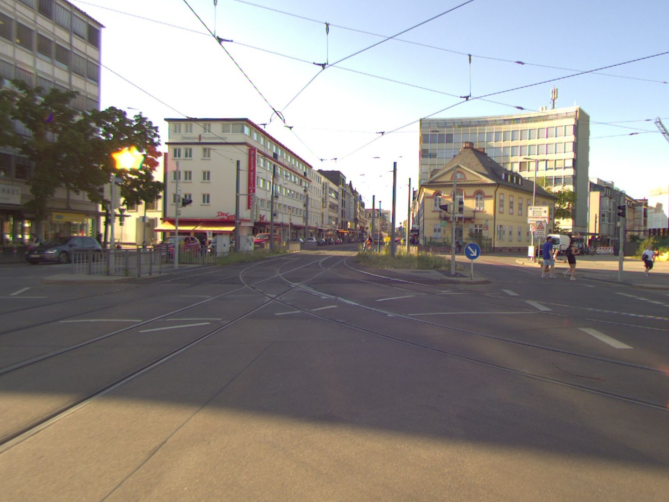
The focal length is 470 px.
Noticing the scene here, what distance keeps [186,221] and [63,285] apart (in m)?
48.1

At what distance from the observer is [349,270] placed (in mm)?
20828

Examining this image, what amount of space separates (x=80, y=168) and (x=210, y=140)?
2829cm

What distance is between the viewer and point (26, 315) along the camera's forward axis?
8.93 m

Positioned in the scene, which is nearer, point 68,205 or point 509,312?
point 509,312

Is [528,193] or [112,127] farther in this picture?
[528,193]

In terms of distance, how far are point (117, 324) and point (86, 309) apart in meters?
2.01

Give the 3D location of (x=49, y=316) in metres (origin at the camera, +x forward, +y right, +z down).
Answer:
(8.85, -5.14, 1.14)

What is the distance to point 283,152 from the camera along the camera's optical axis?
77.1 metres

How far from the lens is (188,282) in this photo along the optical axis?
15174 mm

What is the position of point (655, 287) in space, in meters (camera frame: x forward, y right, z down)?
(15.58, 11.21, 1.23)

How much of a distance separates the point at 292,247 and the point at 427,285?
100 ft

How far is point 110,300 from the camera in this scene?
36.2 ft

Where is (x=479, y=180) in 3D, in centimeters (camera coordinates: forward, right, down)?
(6030, 1927, -898)

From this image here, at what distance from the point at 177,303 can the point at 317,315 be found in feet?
11.2

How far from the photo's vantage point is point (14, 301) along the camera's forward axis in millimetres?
10632

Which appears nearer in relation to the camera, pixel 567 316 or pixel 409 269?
pixel 567 316

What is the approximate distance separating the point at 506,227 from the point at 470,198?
677 cm

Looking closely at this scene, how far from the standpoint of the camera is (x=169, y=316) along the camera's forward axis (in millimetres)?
8923

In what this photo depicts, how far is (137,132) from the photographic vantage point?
39206mm

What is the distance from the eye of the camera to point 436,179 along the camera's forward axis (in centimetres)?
6316

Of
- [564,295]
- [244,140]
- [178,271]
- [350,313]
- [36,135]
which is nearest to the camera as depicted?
[350,313]

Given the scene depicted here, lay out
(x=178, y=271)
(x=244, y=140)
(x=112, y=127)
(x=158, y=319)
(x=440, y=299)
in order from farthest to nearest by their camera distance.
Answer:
(x=244, y=140) → (x=112, y=127) → (x=178, y=271) → (x=440, y=299) → (x=158, y=319)
